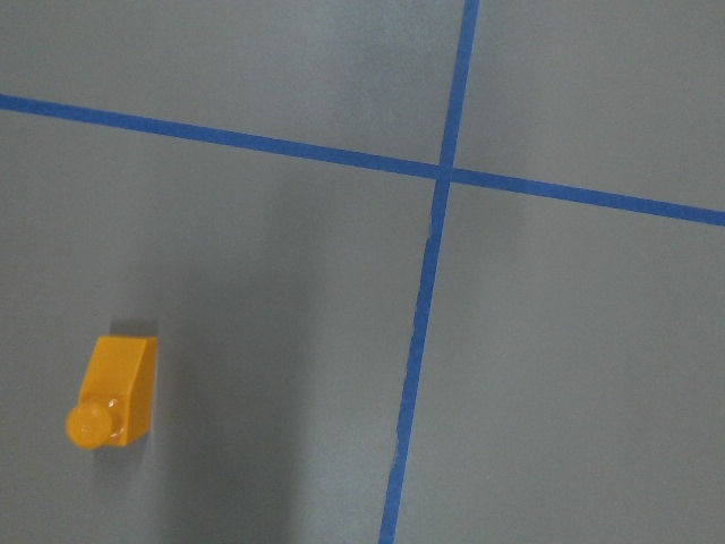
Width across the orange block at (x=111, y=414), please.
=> 4.4 centimetres
